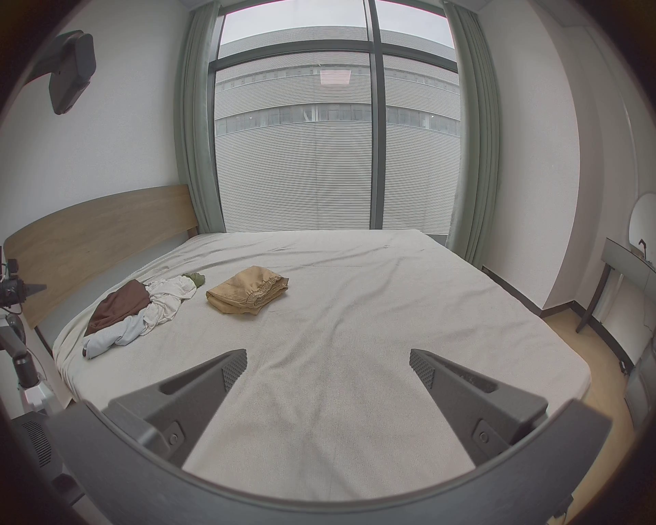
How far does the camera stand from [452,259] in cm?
84.3

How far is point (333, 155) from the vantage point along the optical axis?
1.294 m

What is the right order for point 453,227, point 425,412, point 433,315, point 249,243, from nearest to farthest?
1. point 425,412
2. point 433,315
3. point 249,243
4. point 453,227

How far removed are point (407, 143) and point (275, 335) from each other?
4.978ft

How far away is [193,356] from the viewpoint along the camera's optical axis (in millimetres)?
351

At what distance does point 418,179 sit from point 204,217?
1845 millimetres

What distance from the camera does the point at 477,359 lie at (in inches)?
12.08

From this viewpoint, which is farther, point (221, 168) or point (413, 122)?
point (221, 168)

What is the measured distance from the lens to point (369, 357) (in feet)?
1.186

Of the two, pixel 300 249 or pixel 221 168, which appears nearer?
pixel 300 249

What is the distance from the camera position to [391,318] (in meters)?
0.473

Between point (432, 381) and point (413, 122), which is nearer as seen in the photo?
point (432, 381)

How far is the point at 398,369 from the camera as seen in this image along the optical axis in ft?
1.066

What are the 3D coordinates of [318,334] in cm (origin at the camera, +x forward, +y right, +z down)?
(43.0, -2.1, 17.9)

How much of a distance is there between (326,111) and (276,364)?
5.366ft

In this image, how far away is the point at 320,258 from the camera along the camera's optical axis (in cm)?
86.9

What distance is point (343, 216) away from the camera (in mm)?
1494

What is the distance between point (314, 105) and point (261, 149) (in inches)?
22.11

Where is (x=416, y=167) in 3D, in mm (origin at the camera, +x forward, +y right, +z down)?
(1206, 702, -755)

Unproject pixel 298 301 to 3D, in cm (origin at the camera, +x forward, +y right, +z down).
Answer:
(55.9, -9.3, 12.2)

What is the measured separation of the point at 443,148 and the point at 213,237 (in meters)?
2.013

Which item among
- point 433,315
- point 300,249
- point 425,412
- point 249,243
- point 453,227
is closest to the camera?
point 425,412

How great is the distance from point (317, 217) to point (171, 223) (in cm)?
120.4
